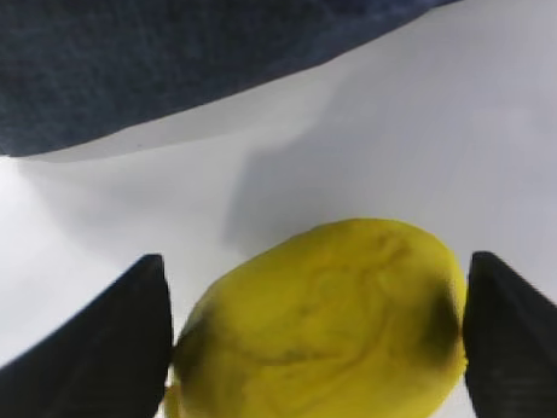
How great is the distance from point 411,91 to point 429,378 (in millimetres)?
85

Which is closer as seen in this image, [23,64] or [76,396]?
[76,396]

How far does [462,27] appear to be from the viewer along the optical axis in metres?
0.17

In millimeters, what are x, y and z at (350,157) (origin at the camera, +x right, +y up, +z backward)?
(20, 14, -161)

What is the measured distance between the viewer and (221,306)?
0.11m

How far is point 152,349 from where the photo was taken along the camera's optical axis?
0.358 feet

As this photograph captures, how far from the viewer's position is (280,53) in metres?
0.12

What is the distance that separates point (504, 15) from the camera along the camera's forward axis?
0.17 metres

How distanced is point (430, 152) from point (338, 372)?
0.261 ft

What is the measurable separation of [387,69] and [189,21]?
78mm

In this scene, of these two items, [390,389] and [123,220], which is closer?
[390,389]

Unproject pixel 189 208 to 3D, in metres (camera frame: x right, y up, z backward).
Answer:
(-0.023, 0.000, -0.159)

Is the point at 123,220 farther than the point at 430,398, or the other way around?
the point at 123,220

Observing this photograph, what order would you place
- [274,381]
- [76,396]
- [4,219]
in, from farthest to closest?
[4,219], [274,381], [76,396]

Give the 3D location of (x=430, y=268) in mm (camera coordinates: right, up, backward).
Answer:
(30, -12, -117)

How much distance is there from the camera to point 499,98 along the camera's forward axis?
0.16 m

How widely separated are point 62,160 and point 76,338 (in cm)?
8.3

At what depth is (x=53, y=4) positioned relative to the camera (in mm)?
93

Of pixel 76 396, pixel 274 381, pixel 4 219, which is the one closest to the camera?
pixel 76 396

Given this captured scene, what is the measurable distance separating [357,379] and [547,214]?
3.38 inches

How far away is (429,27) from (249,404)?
118 mm

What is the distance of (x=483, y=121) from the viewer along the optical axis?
0.532ft

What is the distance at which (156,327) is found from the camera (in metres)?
0.11
